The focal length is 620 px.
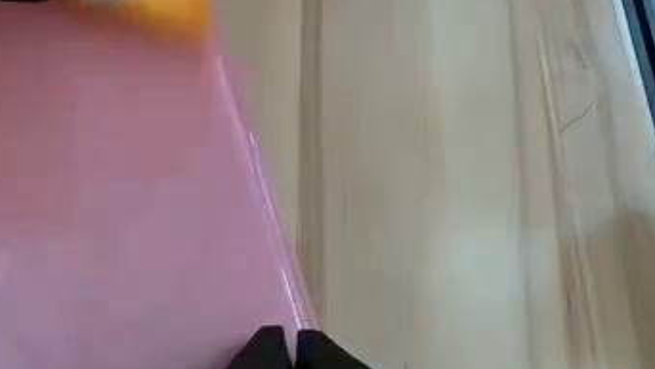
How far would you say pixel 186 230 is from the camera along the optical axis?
0.097 m

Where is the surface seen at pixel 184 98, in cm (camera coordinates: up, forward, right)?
(1.5, 10.9, -2.5)

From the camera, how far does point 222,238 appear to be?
0.100m

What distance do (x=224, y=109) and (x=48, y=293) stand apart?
4.7 cm

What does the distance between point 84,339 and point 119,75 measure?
0.046 m

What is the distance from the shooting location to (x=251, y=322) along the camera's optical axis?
0.097m

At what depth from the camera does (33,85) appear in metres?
0.094

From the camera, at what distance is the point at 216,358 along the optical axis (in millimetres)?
91

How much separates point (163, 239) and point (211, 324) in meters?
0.015

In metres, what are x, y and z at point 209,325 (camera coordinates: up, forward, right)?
(-0.022, 0.092, -0.018)

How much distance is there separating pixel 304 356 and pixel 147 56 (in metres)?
0.059

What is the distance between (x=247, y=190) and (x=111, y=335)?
36mm

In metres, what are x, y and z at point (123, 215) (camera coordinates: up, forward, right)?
(-0.005, 0.093, -0.032)

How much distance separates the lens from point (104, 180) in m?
0.093

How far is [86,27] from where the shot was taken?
10.4 cm

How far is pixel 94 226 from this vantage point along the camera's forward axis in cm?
8.9

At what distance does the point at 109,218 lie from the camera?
0.091 m
